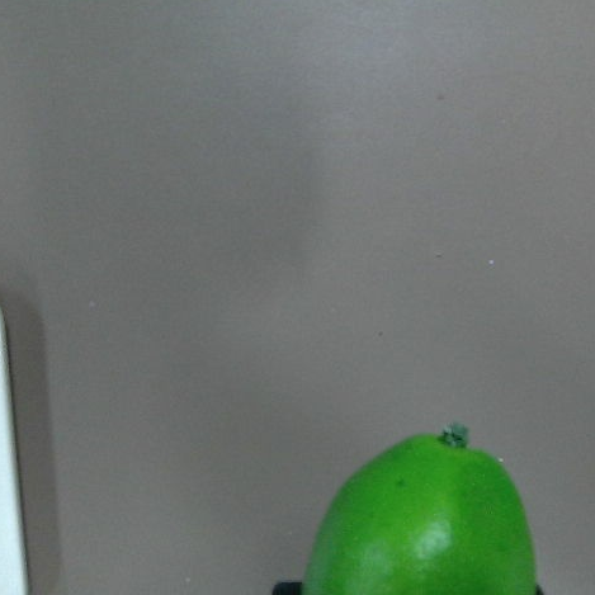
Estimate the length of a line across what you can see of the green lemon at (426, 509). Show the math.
Physical size ≈ 5.1 cm
Edge pixels: (329, 509), (523, 509)
Apparent size = 523 - 329 = 194 px
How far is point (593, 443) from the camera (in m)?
0.370
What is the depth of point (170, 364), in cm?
34.9
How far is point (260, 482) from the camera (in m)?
0.356
